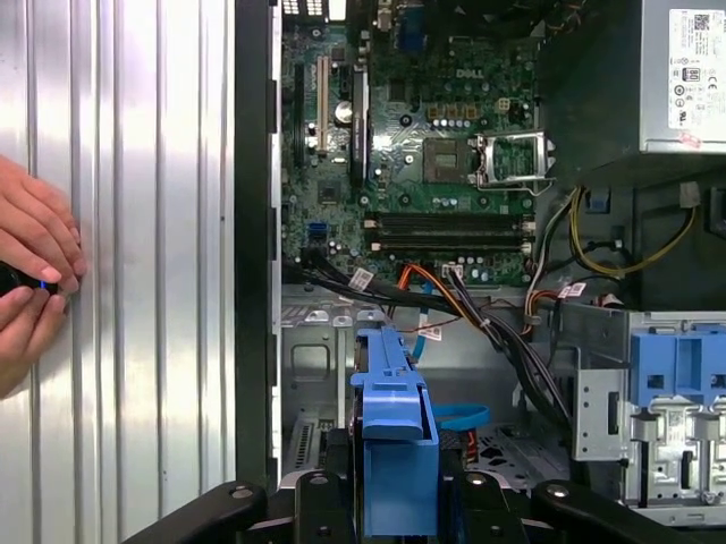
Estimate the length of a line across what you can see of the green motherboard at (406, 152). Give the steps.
Real span ≈ 20.9 cm
Opposite edges: (398, 273), (414, 52)
Span in the image = √((414 - 398)² + (273 - 52)²) = 222 px
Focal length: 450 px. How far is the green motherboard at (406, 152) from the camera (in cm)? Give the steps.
Depth = focal length × real span / span in the image = 450 × 20.9 / 222 = 42.4 cm
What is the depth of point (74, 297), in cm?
42.9
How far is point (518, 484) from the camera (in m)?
0.345
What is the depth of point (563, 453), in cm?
37.6
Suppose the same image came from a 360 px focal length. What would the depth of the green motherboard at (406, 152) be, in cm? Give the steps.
Depth = focal length × real span / span in the image = 360 × 20.9 / 222 = 33.9 cm
